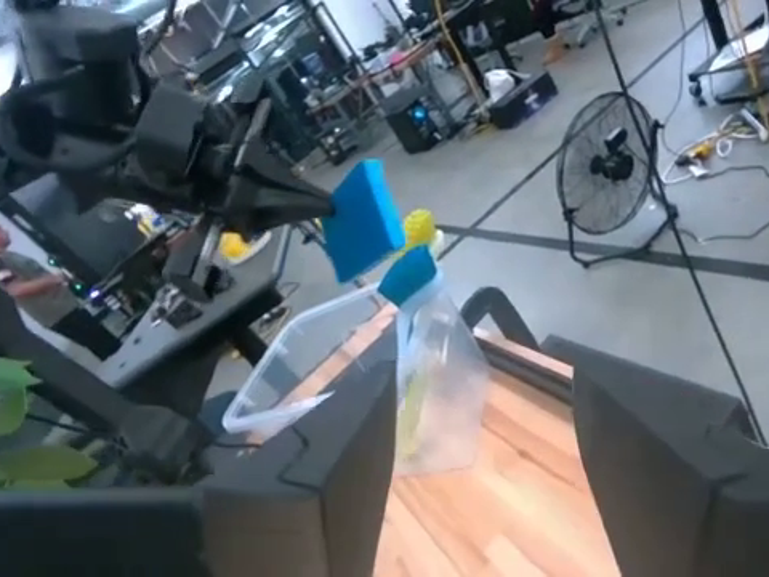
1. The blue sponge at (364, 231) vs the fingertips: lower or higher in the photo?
higher
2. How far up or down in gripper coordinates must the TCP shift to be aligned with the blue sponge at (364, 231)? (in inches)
1.3 in down
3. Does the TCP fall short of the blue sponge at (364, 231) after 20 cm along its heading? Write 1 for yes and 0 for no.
1
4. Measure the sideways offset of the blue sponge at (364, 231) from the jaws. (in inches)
2.5 in to the left
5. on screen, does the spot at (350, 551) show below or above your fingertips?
below
